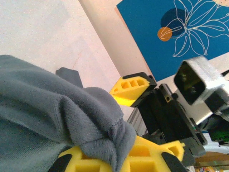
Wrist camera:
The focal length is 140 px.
What's the 3D distance the grey cloth at x=43, y=107 to the spot at x=70, y=40 in cm? Tell me briefly. I'd say 46.8 centimetres.
Checking: how far is the grey cloth at x=43, y=107 from my camera right now in cm? Tell me briefly. Its depth is about 7.6 centimetres.
depth of the spot at x=78, y=80
(in cm) Tell me briefly. 45.0 centimetres from the camera.
Looking at this photo, what's the depth of the spot at x=70, y=40 in cm? Tell me briefly. It's roughly 49.6 centimetres from the lens.
Which of the spot at x=174, y=66 and the spot at x=73, y=63 is at the greater distance from the camera? Tell me briefly. The spot at x=174, y=66 is more distant.
What distance separates the spot at x=40, y=116 from the camera in cm? Tell me briefly. Roughly 8.2 centimetres from the viewpoint.
Judge whether the spot at x=182, y=88 lies more than 7 centimetres away from the camera. Yes or no? yes
